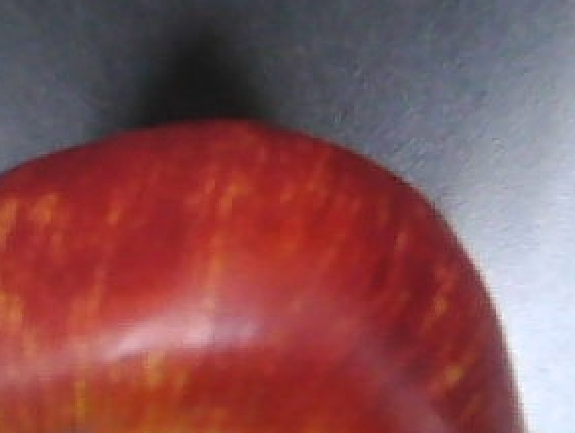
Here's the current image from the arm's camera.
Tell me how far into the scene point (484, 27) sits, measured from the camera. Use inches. I'd estimate 5.9 inches.
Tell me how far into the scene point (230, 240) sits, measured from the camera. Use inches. I'd estimate 3.4 inches.
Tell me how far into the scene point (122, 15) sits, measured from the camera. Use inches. I'd estimate 5.7 inches.
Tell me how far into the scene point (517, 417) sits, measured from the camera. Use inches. I'd estimate 3.8 inches.
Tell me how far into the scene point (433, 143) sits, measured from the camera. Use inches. I'd estimate 6.1 inches.
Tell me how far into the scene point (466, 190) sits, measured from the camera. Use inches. I'd estimate 6.1 inches.
